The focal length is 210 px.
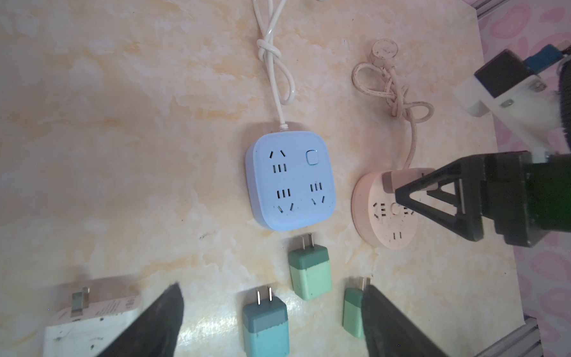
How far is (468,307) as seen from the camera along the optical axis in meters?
0.415

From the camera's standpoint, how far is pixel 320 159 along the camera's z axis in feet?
0.827

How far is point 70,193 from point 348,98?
1.113ft

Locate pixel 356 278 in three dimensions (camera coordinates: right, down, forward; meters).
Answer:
(0.094, 0.126, 0.298)

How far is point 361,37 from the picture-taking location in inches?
14.09

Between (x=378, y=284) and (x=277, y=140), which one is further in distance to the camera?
(x=378, y=284)

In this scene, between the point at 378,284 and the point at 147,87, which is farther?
the point at 378,284

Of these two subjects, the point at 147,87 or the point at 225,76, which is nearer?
the point at 147,87

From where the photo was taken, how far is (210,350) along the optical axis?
20.3 cm

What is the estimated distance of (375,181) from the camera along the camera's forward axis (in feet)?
0.966

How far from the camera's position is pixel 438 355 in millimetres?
62

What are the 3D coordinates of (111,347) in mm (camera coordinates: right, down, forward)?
(-51, 46, 60)

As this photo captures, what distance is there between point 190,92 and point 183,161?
0.227ft

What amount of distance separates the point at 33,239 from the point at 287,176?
214 millimetres

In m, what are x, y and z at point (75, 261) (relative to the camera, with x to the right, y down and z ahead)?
(-0.169, 0.063, 0.161)

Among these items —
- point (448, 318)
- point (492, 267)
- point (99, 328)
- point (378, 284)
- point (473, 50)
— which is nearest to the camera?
point (99, 328)

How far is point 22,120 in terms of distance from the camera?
0.153 metres

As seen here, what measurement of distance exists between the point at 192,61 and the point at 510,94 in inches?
11.60

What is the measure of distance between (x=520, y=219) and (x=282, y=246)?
198 mm

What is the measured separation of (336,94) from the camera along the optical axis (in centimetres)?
31.8

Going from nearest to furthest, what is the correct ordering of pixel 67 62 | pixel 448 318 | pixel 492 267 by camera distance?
pixel 67 62 → pixel 448 318 → pixel 492 267

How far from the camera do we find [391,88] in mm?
349

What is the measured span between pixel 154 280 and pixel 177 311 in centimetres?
12.8
